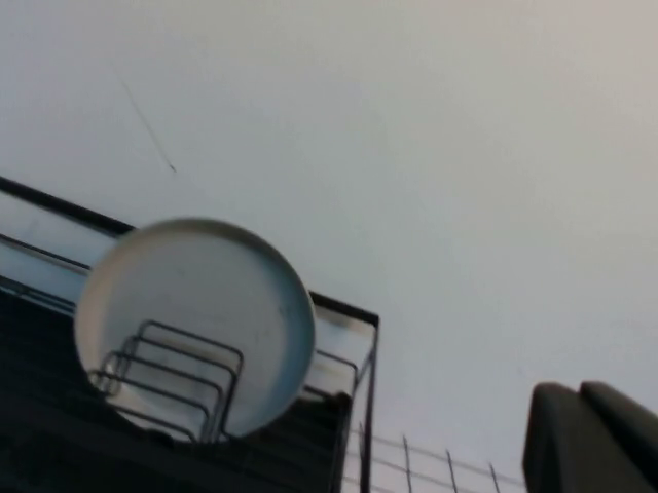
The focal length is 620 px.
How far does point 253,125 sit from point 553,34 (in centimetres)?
28.7

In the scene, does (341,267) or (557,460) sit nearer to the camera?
(557,460)

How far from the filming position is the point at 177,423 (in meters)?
0.509

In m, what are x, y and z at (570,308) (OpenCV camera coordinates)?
(0.239, 0.053, 0.600)

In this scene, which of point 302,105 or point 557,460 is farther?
point 302,105

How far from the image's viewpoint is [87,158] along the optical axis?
588 mm

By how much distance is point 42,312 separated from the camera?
0.571 meters

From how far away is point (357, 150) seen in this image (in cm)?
58.4

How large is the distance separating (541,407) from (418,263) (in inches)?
19.32

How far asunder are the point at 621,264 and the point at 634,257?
1.4 centimetres

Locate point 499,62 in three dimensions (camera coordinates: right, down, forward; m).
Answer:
(0.164, -0.176, 0.575)

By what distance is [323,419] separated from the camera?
0.567 meters

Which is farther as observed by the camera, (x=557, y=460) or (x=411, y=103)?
(x=411, y=103)

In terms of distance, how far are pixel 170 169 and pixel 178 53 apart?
106 millimetres

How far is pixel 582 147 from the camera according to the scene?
0.582 m

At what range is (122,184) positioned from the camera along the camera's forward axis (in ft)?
1.934

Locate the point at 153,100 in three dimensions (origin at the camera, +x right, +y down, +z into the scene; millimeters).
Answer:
(-155, -143, 579)

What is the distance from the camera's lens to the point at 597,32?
570 mm

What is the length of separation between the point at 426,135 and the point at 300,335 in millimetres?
223

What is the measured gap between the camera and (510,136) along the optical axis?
22.90 inches

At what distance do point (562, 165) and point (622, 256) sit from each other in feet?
0.341
